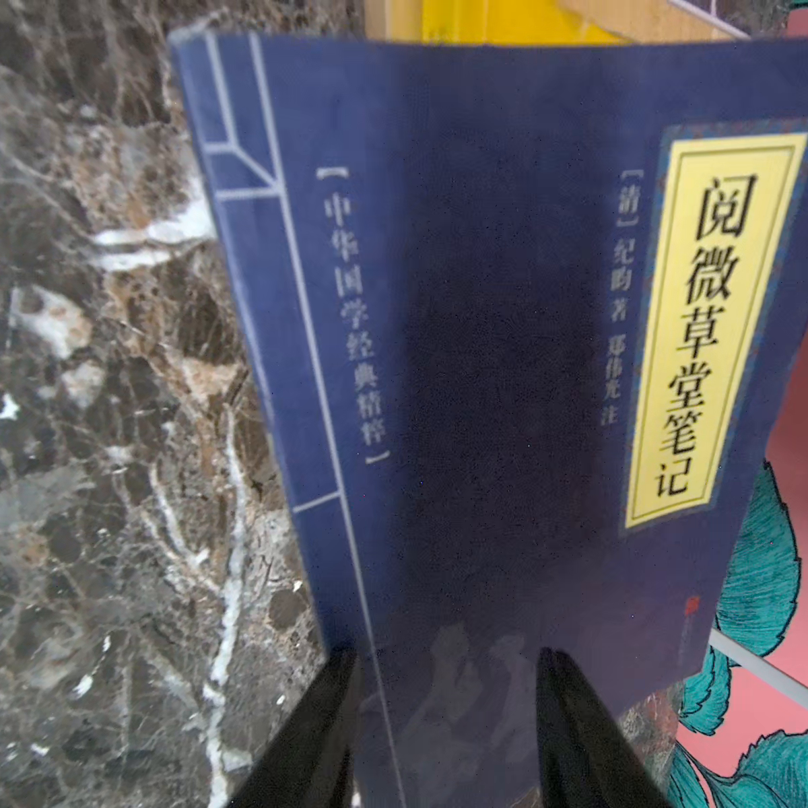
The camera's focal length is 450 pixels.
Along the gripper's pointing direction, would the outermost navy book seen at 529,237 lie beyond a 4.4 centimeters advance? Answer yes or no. no
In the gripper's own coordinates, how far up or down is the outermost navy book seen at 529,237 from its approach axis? up: 7.8 centimeters
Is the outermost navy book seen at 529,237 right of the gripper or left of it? right
